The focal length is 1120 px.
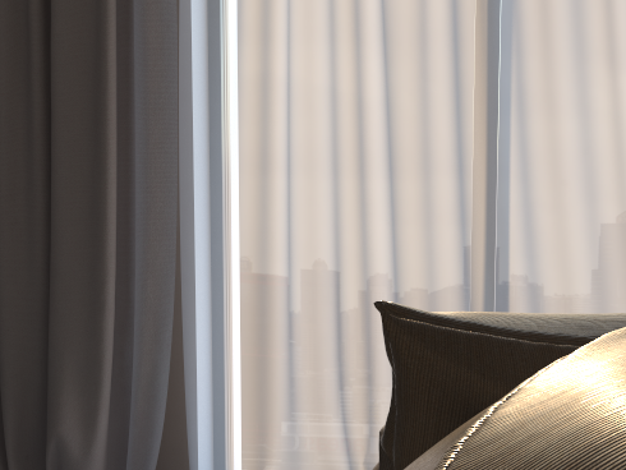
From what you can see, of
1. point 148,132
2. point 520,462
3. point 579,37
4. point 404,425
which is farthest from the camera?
point 148,132

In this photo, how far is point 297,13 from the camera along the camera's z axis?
3.17 meters

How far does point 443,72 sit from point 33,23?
1166 mm

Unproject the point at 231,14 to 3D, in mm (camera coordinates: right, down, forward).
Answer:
(-225, -619, 3254)

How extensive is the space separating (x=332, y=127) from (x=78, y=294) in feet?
2.82

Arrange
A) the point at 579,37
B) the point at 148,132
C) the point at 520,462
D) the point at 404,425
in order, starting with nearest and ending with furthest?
the point at 520,462 < the point at 404,425 < the point at 579,37 < the point at 148,132

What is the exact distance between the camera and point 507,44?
310cm

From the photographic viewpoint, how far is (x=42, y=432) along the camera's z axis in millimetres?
3299

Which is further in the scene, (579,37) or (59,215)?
(59,215)

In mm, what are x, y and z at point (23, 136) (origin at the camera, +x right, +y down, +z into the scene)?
(-830, -281, 3324)

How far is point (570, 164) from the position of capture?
3.06m

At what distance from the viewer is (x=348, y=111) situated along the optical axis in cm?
313

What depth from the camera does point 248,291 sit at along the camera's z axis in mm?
3247

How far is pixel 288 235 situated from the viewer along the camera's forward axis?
3.27m

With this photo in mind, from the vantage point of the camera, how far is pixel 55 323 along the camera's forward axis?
3.21 m

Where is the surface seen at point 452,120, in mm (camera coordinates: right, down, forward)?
(392, -317, 3151)

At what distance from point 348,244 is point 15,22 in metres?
1.15

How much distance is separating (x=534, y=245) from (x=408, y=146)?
17.4 inches

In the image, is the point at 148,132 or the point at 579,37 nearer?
the point at 579,37

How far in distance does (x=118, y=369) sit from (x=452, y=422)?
262 centimetres

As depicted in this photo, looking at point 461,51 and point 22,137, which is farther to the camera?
point 22,137

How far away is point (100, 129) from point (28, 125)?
0.82ft

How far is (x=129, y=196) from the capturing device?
333 centimetres
